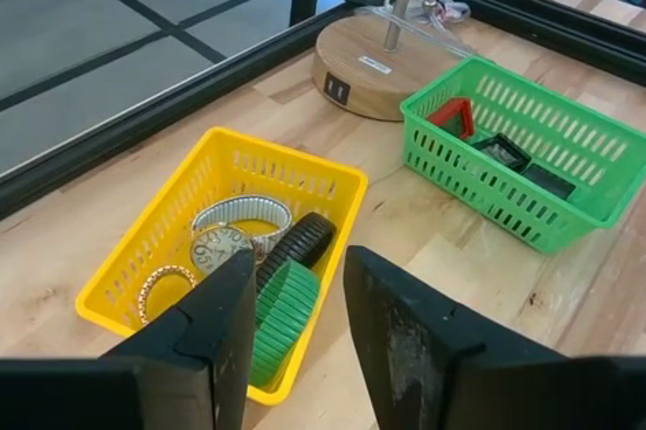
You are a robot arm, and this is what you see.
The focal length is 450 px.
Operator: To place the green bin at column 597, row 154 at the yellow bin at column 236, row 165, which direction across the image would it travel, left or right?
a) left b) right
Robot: a) left
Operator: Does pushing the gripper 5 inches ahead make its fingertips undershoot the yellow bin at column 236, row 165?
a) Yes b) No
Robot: a) Yes
